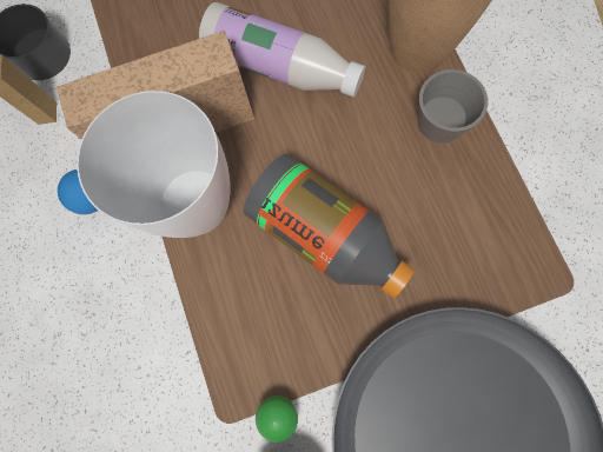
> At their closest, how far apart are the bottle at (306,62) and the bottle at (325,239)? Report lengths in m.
0.08
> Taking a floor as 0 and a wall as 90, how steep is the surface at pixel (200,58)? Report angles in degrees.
0
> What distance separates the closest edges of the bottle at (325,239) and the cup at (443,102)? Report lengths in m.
0.10
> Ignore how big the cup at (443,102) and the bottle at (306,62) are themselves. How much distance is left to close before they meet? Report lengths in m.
0.06
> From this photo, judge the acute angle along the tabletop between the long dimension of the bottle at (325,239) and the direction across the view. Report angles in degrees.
37
